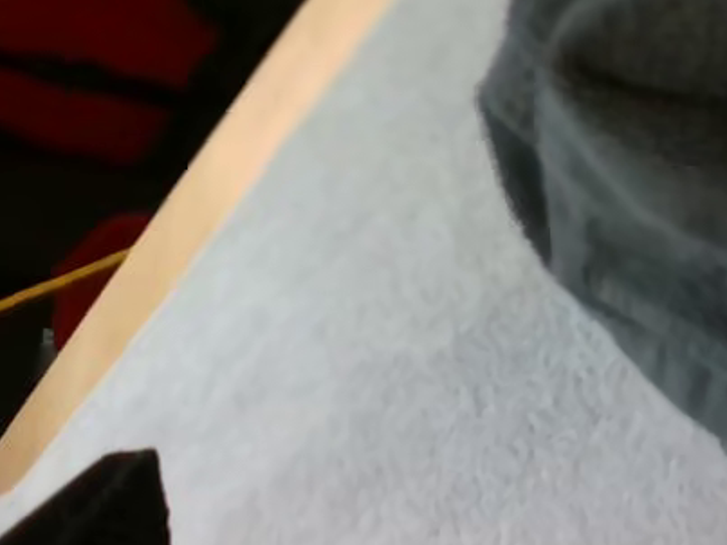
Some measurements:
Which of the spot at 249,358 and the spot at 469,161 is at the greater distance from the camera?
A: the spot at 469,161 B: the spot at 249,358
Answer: B: the spot at 249,358
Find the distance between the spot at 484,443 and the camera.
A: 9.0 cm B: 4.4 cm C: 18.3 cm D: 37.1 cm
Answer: D: 37.1 cm
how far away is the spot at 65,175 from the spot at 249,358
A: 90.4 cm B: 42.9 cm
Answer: A: 90.4 cm
